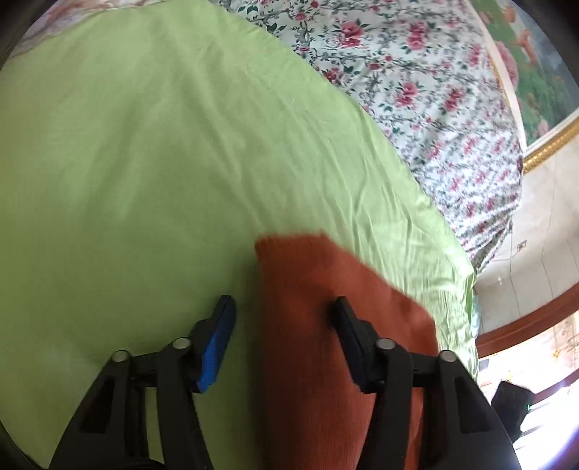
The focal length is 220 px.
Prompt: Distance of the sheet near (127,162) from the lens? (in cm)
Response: 10.1

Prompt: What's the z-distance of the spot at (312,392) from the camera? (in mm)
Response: 92

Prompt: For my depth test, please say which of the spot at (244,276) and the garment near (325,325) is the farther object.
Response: spot at (244,276)

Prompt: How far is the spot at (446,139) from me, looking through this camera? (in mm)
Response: 338

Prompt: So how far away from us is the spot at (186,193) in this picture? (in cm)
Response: 12.4

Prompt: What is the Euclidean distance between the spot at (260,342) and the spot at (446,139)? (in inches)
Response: 19.4

